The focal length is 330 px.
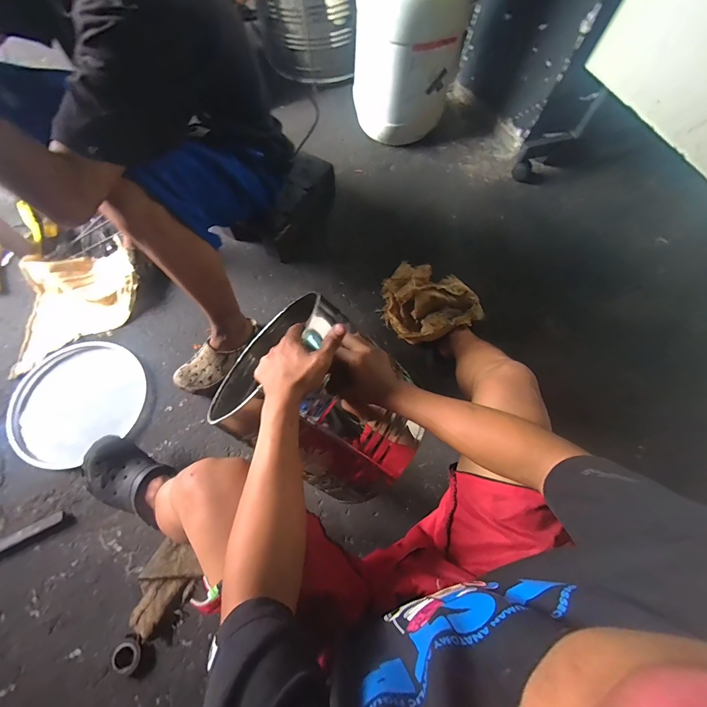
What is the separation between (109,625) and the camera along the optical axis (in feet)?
2.15

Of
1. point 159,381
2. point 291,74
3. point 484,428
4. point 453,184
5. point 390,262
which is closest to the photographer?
point 484,428

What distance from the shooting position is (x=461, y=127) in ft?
4.36

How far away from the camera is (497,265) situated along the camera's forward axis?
1.17 meters

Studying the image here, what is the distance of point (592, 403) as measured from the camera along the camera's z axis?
48.61 inches

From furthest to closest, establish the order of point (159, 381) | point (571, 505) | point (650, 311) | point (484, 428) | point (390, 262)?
1. point (650, 311)
2. point (390, 262)
3. point (159, 381)
4. point (484, 428)
5. point (571, 505)

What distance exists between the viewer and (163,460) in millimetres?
782

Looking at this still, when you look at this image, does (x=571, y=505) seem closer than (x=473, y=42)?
Yes

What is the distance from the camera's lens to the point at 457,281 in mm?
893

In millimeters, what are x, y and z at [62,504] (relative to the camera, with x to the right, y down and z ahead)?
(-655, 339, 737)

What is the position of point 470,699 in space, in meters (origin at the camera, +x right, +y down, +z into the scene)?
(0.065, 0.192, 0.181)

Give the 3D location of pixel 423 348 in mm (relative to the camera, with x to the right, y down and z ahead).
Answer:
(196, -14, 915)

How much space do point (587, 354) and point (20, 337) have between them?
68.29 inches

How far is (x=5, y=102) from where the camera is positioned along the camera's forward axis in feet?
1.89

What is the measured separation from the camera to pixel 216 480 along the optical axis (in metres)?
0.39

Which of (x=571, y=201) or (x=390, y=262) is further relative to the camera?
(x=571, y=201)

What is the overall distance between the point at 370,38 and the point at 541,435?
1219mm

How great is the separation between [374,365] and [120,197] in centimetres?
45.8

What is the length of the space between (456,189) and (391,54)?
426 millimetres

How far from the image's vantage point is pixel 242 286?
98.4cm

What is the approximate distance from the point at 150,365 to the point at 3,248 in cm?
61.6

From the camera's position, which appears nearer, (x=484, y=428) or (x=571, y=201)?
(x=484, y=428)

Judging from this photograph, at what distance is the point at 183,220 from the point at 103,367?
519mm
